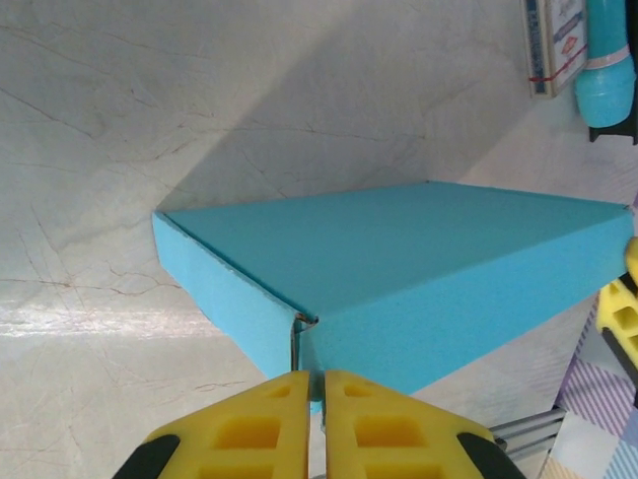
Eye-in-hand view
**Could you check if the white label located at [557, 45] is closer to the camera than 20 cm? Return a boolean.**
false

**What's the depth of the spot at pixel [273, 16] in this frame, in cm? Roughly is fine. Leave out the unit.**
19

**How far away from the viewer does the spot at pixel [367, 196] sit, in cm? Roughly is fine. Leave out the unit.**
24

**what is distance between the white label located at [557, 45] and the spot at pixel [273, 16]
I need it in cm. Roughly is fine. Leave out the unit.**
23

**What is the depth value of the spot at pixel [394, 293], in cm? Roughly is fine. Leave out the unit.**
11

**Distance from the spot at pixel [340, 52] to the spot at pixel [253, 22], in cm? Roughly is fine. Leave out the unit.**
5

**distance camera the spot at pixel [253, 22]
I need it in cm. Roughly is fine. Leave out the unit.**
19

